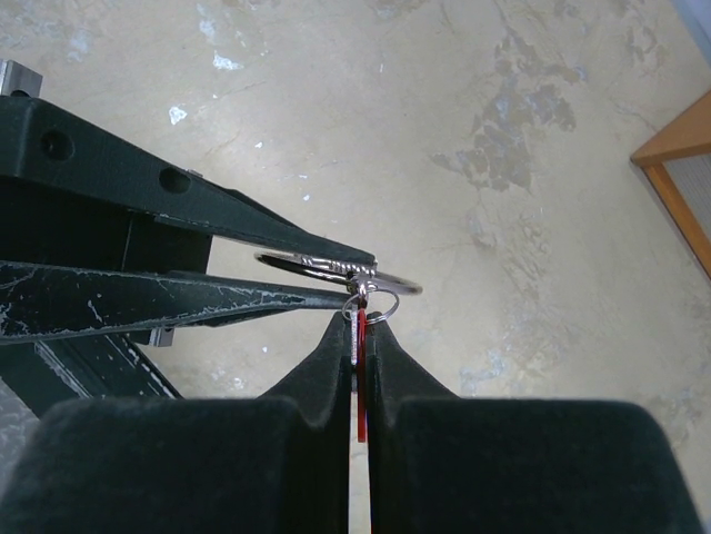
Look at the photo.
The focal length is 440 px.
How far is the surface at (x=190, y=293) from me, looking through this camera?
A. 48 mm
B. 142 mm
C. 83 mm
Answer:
B
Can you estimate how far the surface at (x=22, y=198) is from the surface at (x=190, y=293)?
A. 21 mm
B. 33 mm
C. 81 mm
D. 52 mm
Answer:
D
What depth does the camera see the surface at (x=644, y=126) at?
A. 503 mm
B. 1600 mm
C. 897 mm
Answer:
A
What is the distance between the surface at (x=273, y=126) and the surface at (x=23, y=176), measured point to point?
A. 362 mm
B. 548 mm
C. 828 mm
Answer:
A
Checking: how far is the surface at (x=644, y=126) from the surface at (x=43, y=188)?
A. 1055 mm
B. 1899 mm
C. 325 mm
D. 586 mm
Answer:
D
